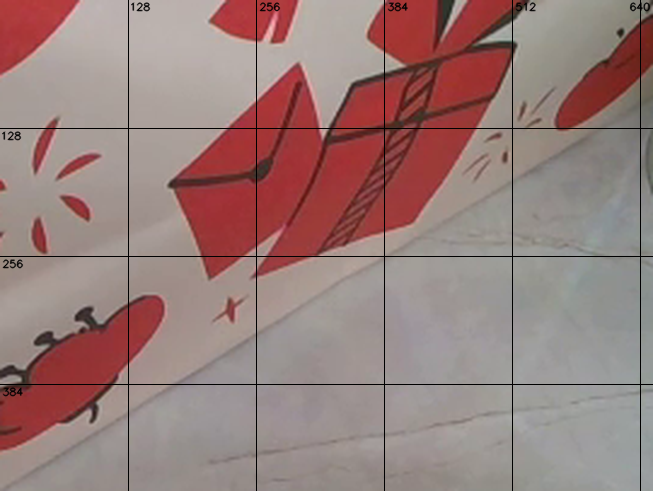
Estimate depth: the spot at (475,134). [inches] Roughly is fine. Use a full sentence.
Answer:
The camera is separated from the spot at (475,134) by 8 in.
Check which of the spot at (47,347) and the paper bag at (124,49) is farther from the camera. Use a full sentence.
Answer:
Between the spot at (47,347) and the paper bag at (124,49), the greater distance from the camera belongs to the spot at (47,347).
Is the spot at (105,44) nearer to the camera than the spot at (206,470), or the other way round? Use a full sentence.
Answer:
Comparing how far the spot at (206,470) and the spot at (105,44) are from the camera, the nearer is the spot at (105,44).
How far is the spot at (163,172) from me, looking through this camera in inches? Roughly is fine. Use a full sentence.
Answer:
The distance between the lens and the spot at (163,172) is 5 in.
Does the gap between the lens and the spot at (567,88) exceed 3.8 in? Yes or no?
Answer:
yes
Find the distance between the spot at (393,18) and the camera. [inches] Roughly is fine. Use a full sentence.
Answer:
The distance between the lens and the spot at (393,18) is 6 in.
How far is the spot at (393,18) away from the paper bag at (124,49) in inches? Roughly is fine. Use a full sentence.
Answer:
Measured point to point, the spot at (393,18) and the paper bag at (124,49) are 2 in apart.
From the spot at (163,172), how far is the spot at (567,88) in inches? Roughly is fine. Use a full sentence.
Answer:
The spot at (567,88) lies at a distance from the spot at (163,172) of about 4 in.
